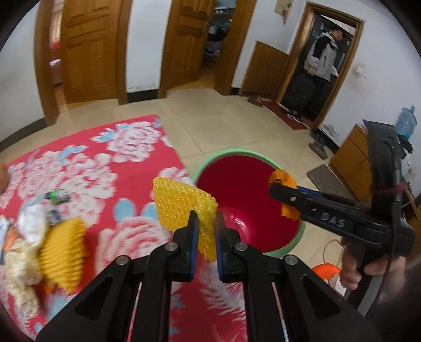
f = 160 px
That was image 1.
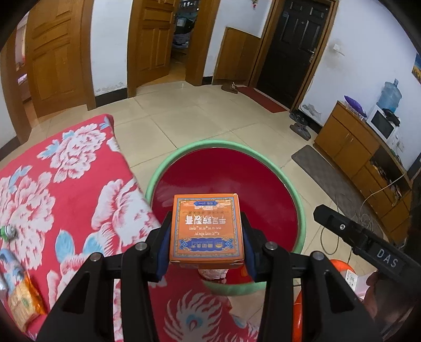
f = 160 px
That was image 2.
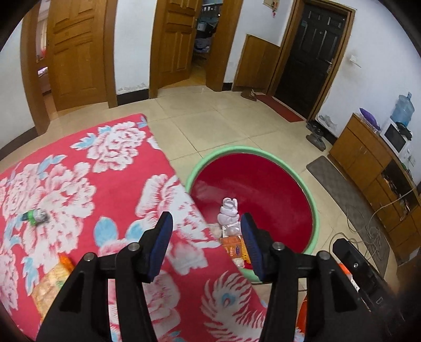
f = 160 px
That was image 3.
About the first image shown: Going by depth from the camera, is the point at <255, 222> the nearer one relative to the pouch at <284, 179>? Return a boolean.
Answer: False
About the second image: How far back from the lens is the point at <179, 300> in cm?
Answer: Roughly 11.1 centimetres.
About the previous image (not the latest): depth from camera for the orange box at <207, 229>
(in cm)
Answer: Roughly 9.4 centimetres.
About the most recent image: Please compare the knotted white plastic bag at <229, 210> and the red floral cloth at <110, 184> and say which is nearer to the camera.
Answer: The red floral cloth.
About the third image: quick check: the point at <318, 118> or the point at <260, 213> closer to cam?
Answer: The point at <260, 213>.
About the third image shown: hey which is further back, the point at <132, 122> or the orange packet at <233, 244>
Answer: The orange packet at <233, 244>.
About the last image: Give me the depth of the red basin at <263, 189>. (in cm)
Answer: Roughly 36.8 centimetres.
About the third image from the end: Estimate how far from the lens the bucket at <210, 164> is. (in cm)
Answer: Roughly 33.9 centimetres.
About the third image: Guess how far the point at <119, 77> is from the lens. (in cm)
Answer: Roughly 116.8 centimetres.
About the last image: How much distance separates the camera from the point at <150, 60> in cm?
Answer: Roughly 122.0 centimetres.
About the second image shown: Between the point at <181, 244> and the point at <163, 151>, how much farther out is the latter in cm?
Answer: Roughly 92.1 centimetres.
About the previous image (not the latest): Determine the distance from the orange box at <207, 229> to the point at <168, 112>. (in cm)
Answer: Roughly 142.2 centimetres.
